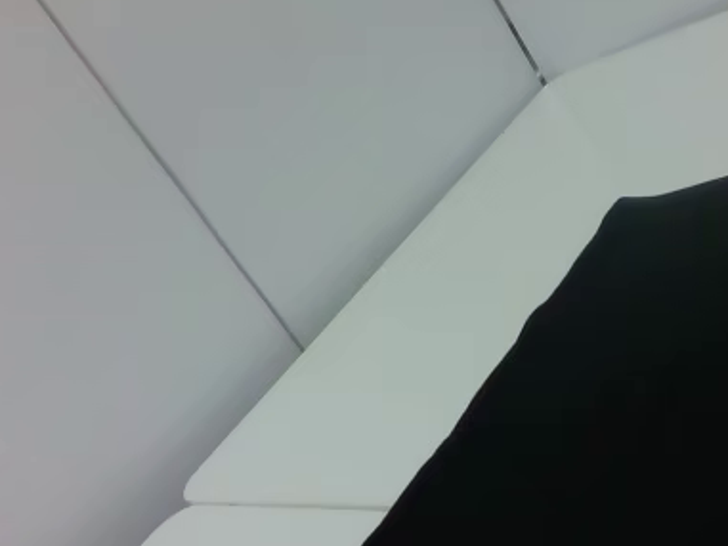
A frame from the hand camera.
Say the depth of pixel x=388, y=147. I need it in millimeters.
Roughly 1067 millimeters.

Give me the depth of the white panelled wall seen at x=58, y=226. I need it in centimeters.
Roughly 88.1 centimeters.

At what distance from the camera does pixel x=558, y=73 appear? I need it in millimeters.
Roughly 1158 millimeters.

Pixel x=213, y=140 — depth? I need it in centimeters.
Roughly 96.1 centimeters.

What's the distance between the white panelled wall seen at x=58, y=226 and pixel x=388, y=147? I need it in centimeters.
Roughly 32.4 centimeters.

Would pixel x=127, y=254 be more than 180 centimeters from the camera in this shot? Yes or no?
No.

